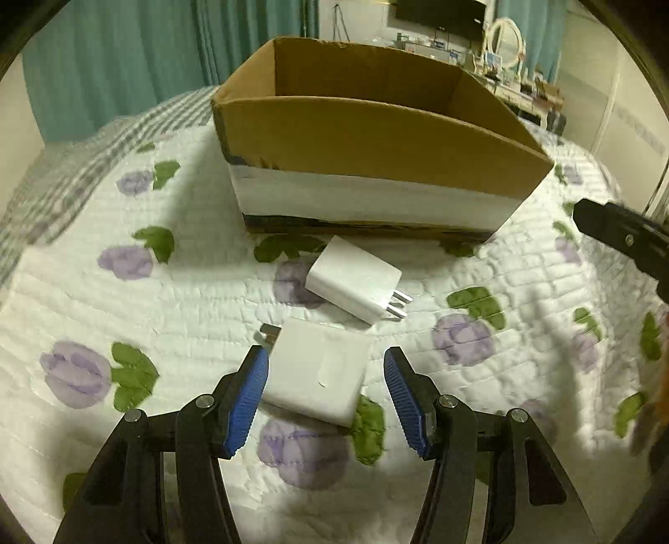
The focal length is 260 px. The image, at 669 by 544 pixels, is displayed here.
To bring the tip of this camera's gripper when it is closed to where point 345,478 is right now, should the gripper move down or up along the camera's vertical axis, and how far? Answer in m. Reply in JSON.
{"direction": "down", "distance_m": 0.063}

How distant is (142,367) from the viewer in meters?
0.109

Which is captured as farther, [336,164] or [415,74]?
[415,74]

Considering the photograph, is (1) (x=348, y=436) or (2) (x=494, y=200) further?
(2) (x=494, y=200)

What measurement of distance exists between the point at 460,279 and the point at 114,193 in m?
0.325

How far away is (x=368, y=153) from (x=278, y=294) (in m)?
0.102

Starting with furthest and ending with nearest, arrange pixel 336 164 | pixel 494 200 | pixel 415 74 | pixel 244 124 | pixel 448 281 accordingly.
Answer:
1. pixel 415 74
2. pixel 448 281
3. pixel 494 200
4. pixel 336 164
5. pixel 244 124

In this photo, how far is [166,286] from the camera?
151mm

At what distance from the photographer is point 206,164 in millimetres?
214

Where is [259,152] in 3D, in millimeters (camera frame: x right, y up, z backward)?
(-34, 69, -117)

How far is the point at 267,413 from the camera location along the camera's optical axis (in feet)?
0.399

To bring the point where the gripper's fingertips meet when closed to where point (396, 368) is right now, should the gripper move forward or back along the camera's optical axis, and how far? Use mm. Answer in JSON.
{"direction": "back", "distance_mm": 33}

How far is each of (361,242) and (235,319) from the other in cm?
10.7

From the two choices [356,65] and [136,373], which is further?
[356,65]

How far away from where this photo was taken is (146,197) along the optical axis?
18.8 centimetres

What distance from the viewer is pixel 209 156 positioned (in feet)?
0.717

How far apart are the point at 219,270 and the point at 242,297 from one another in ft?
0.092

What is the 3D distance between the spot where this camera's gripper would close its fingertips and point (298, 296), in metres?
0.049

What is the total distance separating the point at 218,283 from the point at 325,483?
0.138 m

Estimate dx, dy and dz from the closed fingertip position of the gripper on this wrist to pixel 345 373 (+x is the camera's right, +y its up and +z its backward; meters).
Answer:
(0.010, -0.007, 0.010)

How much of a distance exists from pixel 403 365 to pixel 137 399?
128 millimetres

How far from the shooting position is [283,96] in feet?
0.303

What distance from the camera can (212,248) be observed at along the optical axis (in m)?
0.177

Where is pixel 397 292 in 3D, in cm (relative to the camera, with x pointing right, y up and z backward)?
(4.8, -0.4, -16.7)

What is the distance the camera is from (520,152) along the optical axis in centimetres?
10.6

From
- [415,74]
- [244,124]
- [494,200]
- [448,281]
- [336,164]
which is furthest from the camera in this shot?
[415,74]

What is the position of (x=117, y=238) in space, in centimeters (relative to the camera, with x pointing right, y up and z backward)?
(-17.0, 3.9, -15.7)
